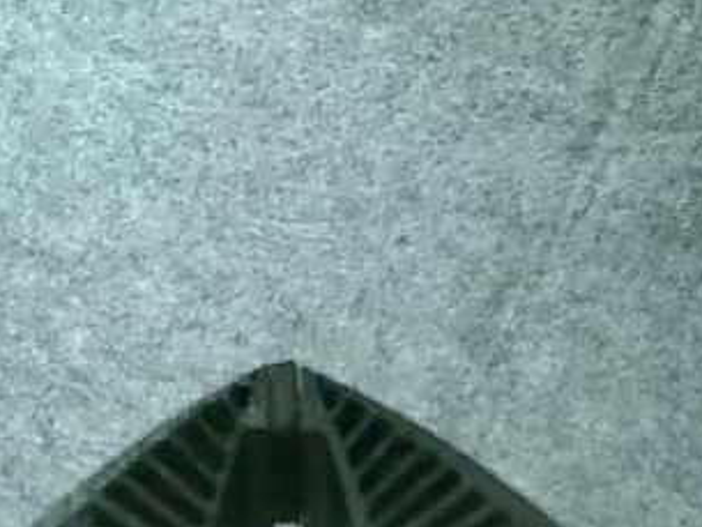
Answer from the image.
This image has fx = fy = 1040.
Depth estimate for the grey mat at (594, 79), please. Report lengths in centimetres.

About 25.6 centimetres from the camera.

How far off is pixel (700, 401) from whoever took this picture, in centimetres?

Somewhere near 25.2 centimetres.

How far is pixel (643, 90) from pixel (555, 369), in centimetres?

Around 7.2 centimetres, point to point.

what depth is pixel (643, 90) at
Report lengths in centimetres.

The camera is 25.4 centimetres from pixel (643, 90).

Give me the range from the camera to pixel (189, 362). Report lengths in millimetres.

Depth: 283 millimetres.

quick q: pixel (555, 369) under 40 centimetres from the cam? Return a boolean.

true

